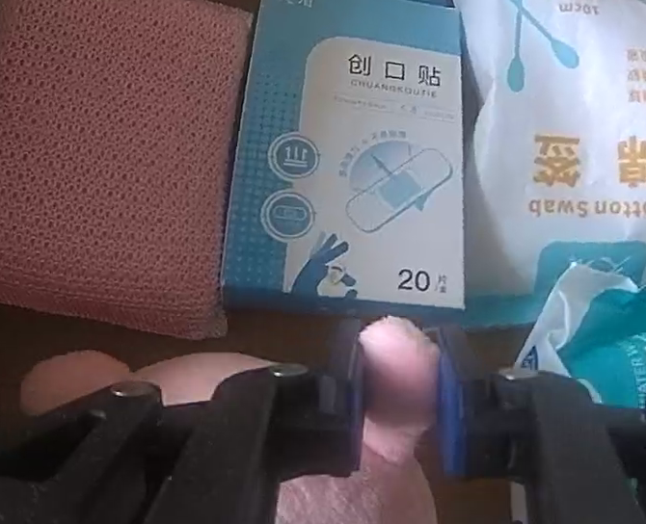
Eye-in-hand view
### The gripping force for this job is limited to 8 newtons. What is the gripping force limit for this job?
The gripping force limit is 8 newtons.

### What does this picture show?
A black gripper has its jaws on either side of a pinkish, skin-coloured object, with a blue and white box of plasters, a bag of cotton swabs and a pink textured item behind it.

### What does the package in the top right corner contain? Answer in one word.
Swabs

### From this vantage point, how far off is the blue plaster box at (353, 151) (centimetres)? A rough figure will do. Answer in JSON.
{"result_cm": 22}

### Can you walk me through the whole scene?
A blue and white plaster box sits at the top centre on a dark surface, with a pink mesh-textured item to its left and an upside-down cotton swab bag to its right. A teal and white packet is partly visible at the right edge. In front, a black gripper with blue pads has a pinkish, skin-coloured object between its jaws.

